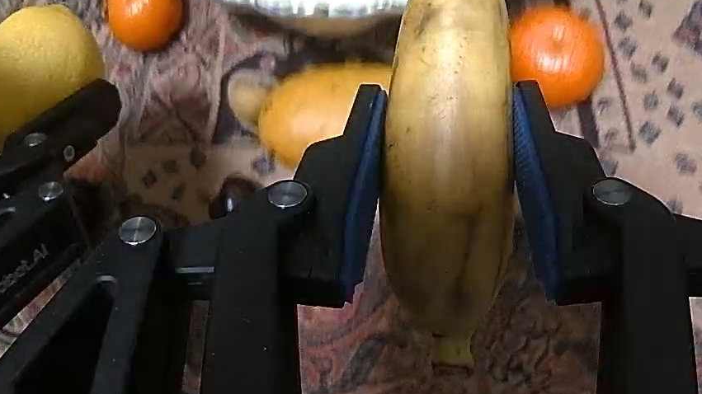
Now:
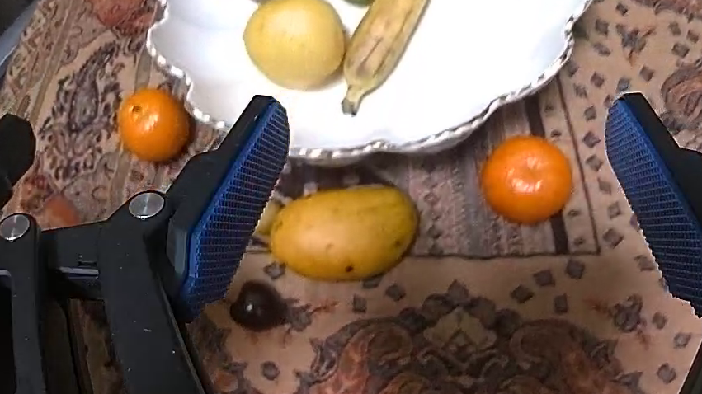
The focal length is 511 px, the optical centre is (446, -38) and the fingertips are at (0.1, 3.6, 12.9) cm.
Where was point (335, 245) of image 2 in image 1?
[329, 125]
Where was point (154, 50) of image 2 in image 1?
out of view
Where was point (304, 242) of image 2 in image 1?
[295, 124]
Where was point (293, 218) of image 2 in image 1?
[284, 99]
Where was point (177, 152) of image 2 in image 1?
[169, 38]
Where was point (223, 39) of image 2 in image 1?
out of view
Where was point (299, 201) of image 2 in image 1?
[293, 79]
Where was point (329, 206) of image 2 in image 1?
[326, 82]
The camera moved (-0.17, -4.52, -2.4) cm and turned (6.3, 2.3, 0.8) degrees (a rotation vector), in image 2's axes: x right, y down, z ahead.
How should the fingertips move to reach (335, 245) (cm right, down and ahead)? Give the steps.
In image 1: (329, 125)
Lens distortion: too large to triangulate
Depth by eye ≈ 21.3 cm
Right of the camera ≈ -5.3 cm
Down from the camera ≈ 13.5 cm
Offset = (right, down, depth) − fingertips = (-5.3, 13.5, 21.3) − (0.1, 3.6, 12.9) = (-5.4, 9.9, 8.4) cm
Would the fingertips close on that exact spot? no
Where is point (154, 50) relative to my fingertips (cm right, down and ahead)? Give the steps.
In image 1: out of view, so can't triangulate
Depth by eye ≈ 25.4 cm
Right of the camera ≈ -16.6 cm
Down from the camera ≈ 5.0 cm
Offset = (right, down, depth) − fingertips = (-16.6, 5.0, 25.4) − (0.1, 3.6, 12.9) = (-16.7, 1.4, 12.5) cm
Would the fingertips close on that exact spot? no
